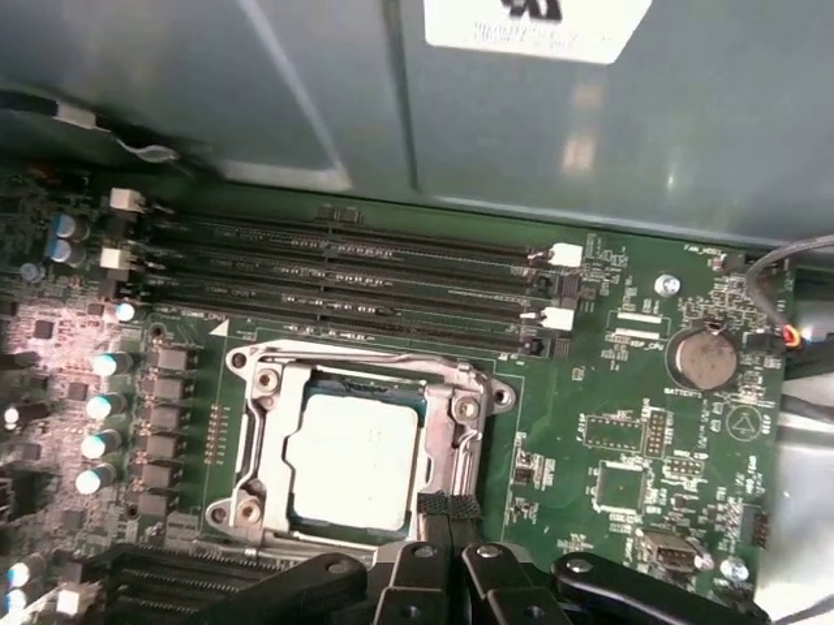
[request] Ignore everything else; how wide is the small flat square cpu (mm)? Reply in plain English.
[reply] Edge to edge, the small flat square cpu spans 44 millimeters.
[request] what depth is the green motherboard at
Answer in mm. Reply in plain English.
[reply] In camera coordinates, the green motherboard has a depth of 182 millimeters.
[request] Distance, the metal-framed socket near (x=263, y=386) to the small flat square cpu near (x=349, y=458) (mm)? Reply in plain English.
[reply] Going straight from the metal-framed socket to the small flat square cpu covers 40 millimeters.
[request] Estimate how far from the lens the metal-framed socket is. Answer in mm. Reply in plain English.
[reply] The distance between the lens and the metal-framed socket is 181 millimeters.
